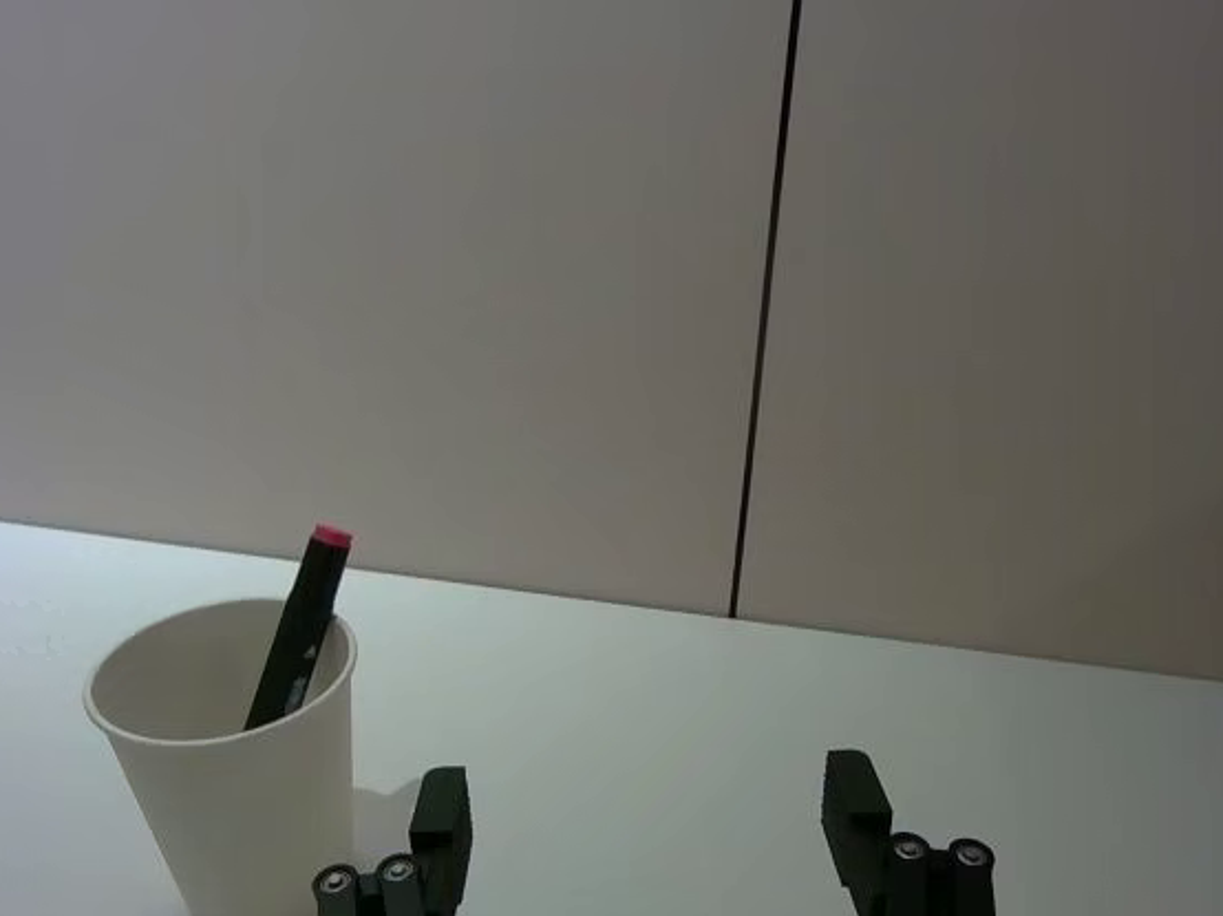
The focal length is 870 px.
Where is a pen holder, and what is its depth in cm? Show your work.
Pixel: (248, 811)
Opposite edges: (145, 820), (349, 715)
Apparent size = sqrt((349 - 145)^2 + (820 - 715)^2) = 229 px
Real size: about 7.7 cm
Depth = focal length * real size / apparent size = 870 * 7.7 / 229 = 29.3 cm
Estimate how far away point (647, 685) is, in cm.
50.2
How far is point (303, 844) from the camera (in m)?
0.323
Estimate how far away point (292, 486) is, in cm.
57.4
